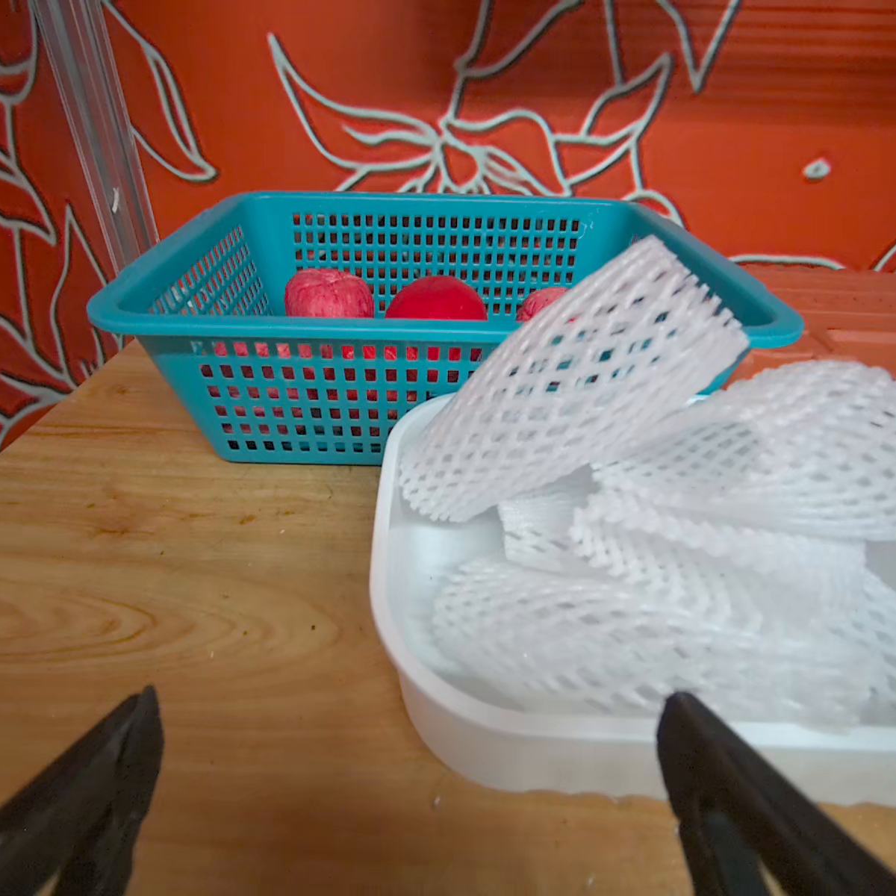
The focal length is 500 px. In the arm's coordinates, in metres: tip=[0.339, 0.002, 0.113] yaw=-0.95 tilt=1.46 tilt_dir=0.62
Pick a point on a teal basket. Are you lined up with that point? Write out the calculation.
Teal basket: at (308, 404)
Spot straight below the gripper: below the image
Offset right in the image ≈ -0.056 m
Offset up in the image ≈ 0.184 m
Image right, in the arm's axes = (cos(yaw), sin(yaw)) = (cos(-0.95), sin(-0.95)) = (0.582, -0.813)
Image up, in the arm's axes = (-sin(yaw), cos(yaw)) = (0.813, 0.582)
Move = offset right × image right + offset up × image up = -0.056 × (0.582, -0.813) + 0.184 × (0.813, 0.582) = (0.117, 0.153) m
New position = tip + move = (0.339, 0.002) + (0.117, 0.153) = (0.456, 0.155) m
Distance to move = √(0.117² + 0.153²) = 0.193 m
Lined up (within 0.02 m)? 0.193 ≥ 0.02, so no
